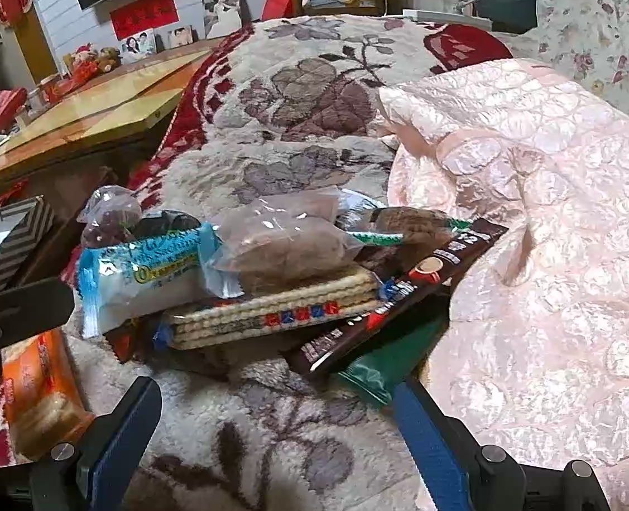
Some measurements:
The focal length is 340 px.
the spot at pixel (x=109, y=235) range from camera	24.7 cm.
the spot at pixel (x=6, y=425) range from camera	14.7 cm.
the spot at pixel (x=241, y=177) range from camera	32.9 cm.
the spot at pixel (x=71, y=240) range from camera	30.6 cm.
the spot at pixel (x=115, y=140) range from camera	53.7 cm.
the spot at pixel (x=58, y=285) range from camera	9.7 cm.
